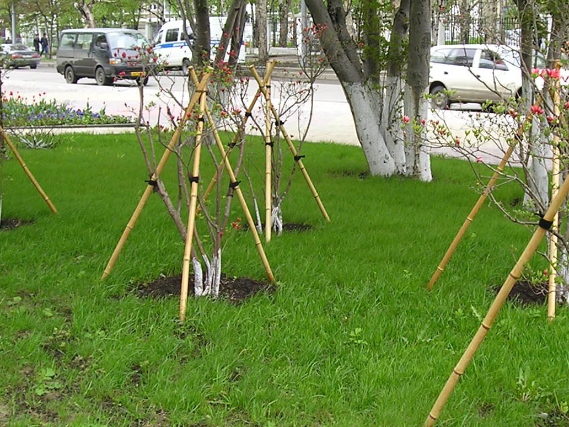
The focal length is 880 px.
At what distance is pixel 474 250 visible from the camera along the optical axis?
6.53 meters

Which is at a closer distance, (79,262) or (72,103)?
(79,262)

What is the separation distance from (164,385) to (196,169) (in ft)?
4.88

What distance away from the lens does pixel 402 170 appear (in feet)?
32.4

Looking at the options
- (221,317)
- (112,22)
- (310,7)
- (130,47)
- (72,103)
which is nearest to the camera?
(221,317)

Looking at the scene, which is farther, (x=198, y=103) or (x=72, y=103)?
(x=72, y=103)

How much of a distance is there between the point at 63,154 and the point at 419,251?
6885 mm

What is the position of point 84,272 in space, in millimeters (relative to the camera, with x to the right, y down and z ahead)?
(-1346, 395, 6062)

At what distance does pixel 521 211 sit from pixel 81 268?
3583mm

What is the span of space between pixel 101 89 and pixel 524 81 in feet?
78.2

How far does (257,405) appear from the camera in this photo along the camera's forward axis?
161 inches

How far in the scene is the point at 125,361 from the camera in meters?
4.58

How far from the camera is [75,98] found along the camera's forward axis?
24341 mm

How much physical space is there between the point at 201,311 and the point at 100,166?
19.3 feet

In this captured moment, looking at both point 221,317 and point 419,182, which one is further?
point 419,182

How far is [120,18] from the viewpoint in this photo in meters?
58.4

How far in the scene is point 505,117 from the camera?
5.14m

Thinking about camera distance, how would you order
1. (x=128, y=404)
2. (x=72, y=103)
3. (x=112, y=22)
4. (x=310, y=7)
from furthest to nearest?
1. (x=112, y=22)
2. (x=72, y=103)
3. (x=310, y=7)
4. (x=128, y=404)

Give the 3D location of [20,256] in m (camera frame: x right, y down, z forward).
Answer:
(-1.90, 0.31, 6.50)

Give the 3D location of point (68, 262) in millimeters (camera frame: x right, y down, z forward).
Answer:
(-1517, 342, 6333)

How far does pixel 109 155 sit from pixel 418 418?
868cm

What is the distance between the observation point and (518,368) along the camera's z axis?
4358 millimetres

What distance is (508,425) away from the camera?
380cm
